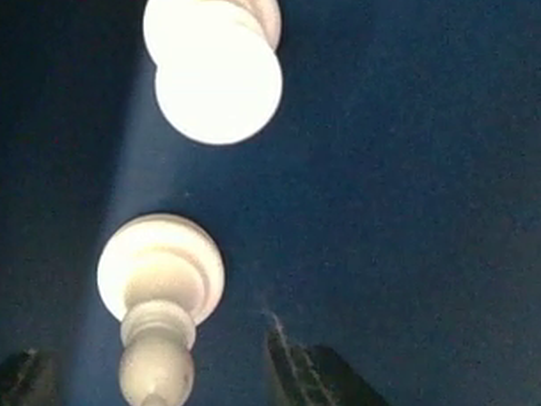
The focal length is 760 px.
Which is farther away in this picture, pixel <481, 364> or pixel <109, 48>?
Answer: Pixel <481, 364> is the more distant one.
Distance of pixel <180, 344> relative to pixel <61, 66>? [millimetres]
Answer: Estimated: 45 mm.
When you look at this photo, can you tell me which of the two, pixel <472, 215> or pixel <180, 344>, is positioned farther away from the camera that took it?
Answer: Pixel <472, 215>.
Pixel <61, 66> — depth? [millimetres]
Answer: Pixel <61, 66> sits about 111 mm away.
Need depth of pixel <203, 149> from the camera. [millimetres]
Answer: 118 mm, roughly.
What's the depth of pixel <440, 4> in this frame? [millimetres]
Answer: It's about 112 mm away.
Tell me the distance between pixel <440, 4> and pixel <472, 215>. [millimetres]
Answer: The distance is about 34 mm.
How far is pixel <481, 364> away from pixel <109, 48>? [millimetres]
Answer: I get 81 mm.
